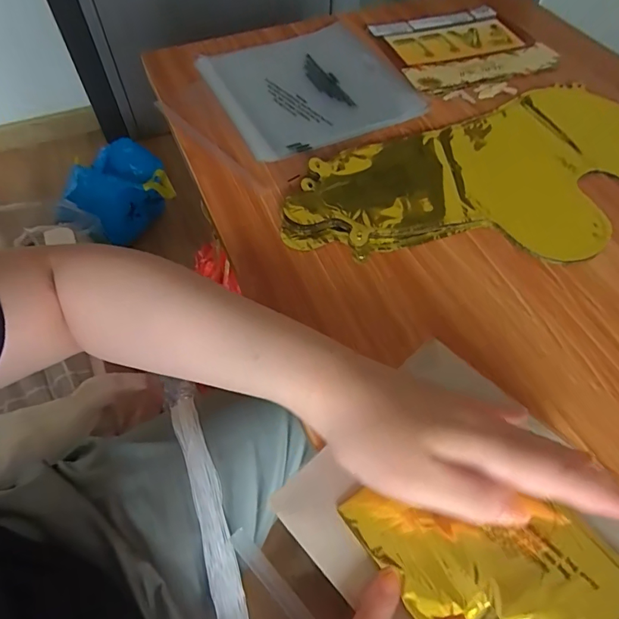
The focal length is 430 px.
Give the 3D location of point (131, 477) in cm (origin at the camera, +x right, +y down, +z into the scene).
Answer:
(-18.1, 17.0, 44.1)

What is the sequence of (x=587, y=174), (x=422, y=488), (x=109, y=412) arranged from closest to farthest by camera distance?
(x=422, y=488), (x=587, y=174), (x=109, y=412)

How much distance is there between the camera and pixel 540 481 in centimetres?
20.5

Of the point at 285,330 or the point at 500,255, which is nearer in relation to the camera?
the point at 285,330

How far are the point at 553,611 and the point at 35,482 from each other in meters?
0.46

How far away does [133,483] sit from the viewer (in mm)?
437

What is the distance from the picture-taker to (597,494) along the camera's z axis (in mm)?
203

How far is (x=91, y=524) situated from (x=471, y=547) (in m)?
0.34

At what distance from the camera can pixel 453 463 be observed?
205 mm

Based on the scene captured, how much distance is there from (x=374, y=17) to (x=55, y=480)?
66.3 centimetres

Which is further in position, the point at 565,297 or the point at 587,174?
the point at 587,174

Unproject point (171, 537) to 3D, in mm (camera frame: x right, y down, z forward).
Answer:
(-137, 227, 432)

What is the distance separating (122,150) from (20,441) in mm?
923

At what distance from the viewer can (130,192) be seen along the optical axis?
122.8cm

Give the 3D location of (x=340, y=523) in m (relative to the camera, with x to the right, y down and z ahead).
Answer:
(0.018, 0.124, 0.252)

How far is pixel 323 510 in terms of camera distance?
0.835ft

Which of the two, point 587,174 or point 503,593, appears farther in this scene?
point 587,174

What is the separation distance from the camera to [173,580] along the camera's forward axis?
1.351ft

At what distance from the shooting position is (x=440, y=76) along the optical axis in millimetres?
499

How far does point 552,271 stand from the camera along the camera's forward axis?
0.36 m

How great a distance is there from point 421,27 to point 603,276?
0.41 m

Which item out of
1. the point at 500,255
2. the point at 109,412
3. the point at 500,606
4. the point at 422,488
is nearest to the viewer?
the point at 422,488

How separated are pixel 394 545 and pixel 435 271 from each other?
0.651ft
